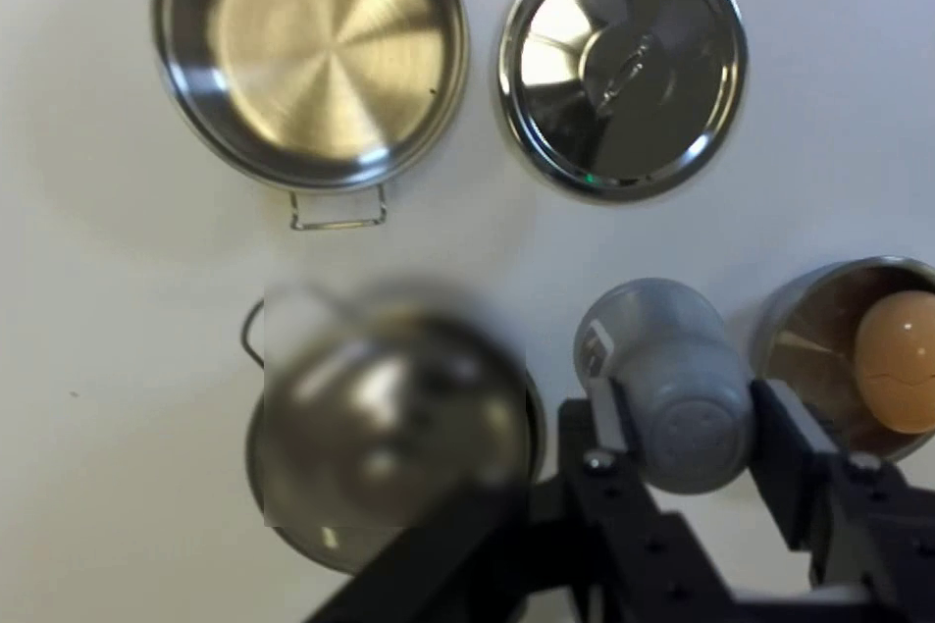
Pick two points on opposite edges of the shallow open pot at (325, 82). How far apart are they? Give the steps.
Physical size: about 9.1 cm
Opposite edges: (181, 112), (454, 112)
Size in the image = 454 - 181 = 273 px
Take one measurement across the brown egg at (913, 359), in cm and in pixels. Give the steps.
Physical size: about 6.0 cm
Opposite edges: (913, 290), (913, 434)
Size in the image = 434 - 290 = 144 px
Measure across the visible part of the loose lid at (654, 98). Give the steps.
Physical size: about 9.5 cm
Opposite edges: (500, 98), (740, 98)
Size in the image = 740 - 500 = 240 px
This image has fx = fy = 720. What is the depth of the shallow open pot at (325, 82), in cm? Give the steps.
Distance = focal length * physical size / size in the image = 720 * 9.1 / 273 = 24.0 cm
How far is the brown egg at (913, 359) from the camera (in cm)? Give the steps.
Distance = focal length * physical size / size in the image = 720 * 6.0 / 144 = 30.0 cm
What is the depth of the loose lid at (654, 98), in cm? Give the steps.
Distance = focal length * physical size / size in the image = 720 * 9.5 / 240 = 28.5 cm
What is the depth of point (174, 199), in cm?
27.5
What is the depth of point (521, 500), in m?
0.116
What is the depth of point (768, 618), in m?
0.090
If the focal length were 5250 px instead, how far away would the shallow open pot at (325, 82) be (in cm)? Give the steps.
Distance = focal length * physical size / size in the image = 5250 * 9.1 / 273 = 175.0 cm
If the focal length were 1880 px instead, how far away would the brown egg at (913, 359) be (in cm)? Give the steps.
Distance = focal length * physical size / size in the image = 1880 * 6.0 / 144 = 78.3 cm
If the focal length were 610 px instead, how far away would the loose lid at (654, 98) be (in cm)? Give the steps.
Distance = focal length * physical size / size in the image = 610 * 9.5 / 240 = 24.1 cm
